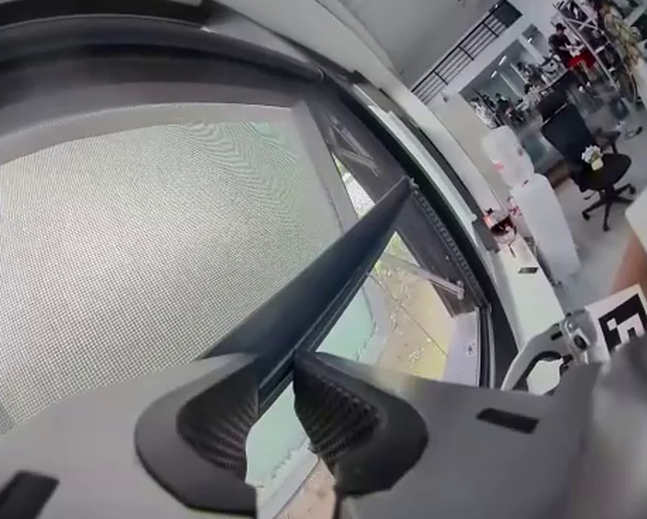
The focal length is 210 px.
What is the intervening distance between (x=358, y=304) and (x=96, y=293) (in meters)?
0.623

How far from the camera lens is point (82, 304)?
15.0 cm

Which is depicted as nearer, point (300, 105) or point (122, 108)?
point (122, 108)

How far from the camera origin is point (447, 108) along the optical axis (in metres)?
2.219

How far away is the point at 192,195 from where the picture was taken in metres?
0.287

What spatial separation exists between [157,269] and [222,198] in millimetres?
164

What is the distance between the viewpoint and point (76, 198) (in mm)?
149

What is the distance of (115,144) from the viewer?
7.37 inches

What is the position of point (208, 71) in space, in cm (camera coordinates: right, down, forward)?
(-17.1, -31.1, 24.1)

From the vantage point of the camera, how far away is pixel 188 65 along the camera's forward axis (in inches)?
8.12

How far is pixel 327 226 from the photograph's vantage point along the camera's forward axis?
57.9cm

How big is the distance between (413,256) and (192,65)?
2.211ft

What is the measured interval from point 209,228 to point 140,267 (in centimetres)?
12.4

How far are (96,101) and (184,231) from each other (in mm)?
238

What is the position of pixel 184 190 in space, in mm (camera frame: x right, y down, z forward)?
(-213, -110, 275)

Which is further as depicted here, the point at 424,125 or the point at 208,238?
the point at 424,125

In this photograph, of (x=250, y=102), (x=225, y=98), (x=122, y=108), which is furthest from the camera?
(x=250, y=102)

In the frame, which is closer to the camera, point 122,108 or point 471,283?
point 122,108

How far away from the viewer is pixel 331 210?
2.006 ft

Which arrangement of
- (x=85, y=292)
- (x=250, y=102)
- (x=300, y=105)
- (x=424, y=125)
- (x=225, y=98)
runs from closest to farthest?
(x=85, y=292), (x=225, y=98), (x=250, y=102), (x=300, y=105), (x=424, y=125)

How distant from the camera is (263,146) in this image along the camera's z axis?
428 mm

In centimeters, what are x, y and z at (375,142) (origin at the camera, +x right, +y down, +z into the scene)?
(14.1, -29.5, 51.0)

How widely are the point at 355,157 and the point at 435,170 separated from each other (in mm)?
1687
